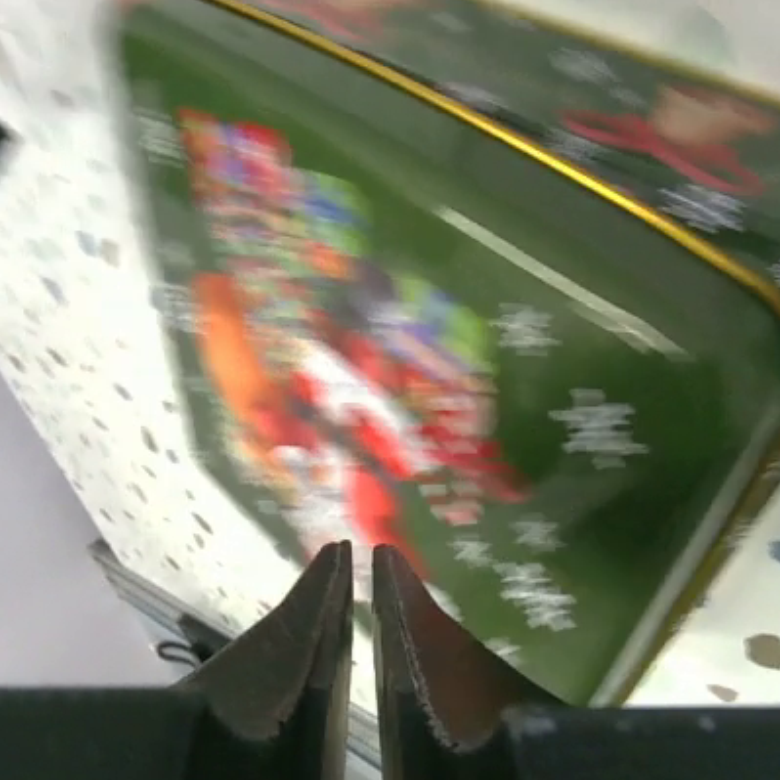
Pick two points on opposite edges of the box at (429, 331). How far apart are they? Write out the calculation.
Real span ≈ 14.8 cm
Edges: (320, 544), (583, 33)
Span in pixels = √((583 − 320)² + (544 − 33)²) = 575 px
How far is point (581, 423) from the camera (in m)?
0.12
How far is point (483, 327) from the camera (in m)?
0.13
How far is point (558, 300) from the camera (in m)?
0.12
